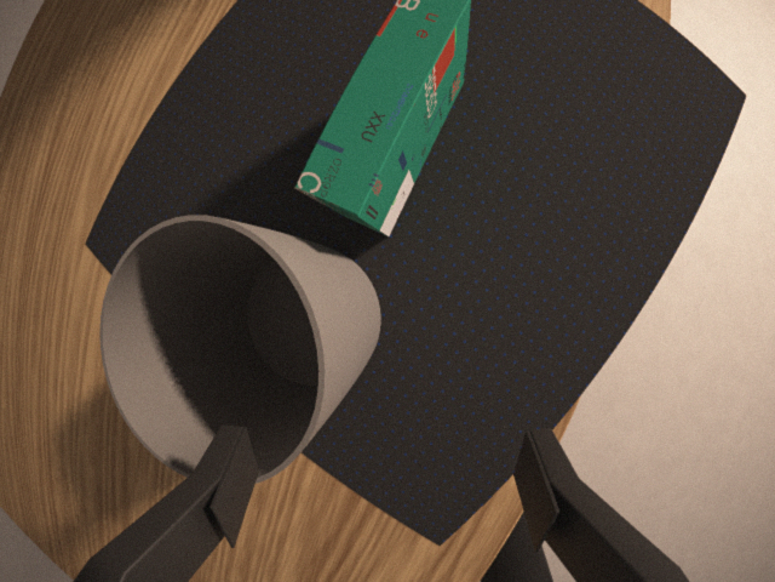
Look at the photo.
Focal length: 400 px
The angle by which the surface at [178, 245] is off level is 90 deg.
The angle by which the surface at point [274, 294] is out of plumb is 90 deg.
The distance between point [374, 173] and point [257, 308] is 165mm.
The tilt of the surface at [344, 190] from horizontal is 0 deg.
